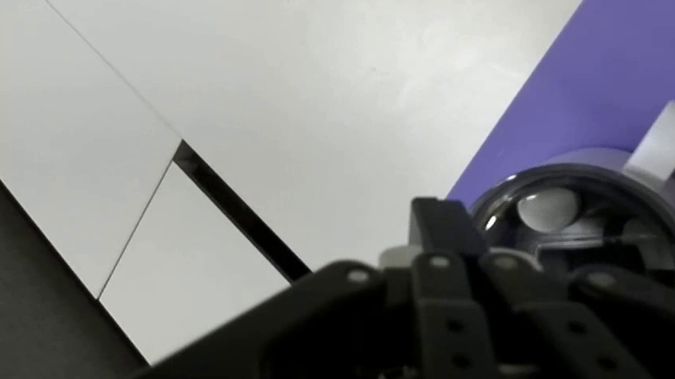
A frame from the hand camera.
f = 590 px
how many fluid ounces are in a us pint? there are 16 us fluid ounces in a us pint.
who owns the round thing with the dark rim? i can't tell who owns it from a photo.
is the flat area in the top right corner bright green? no, it's purple
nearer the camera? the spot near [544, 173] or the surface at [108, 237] the spot near [544, 173]
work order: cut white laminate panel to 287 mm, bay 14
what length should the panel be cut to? 287 mm
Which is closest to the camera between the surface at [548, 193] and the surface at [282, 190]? the surface at [548, 193]
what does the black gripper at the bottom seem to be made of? probably hard plastic
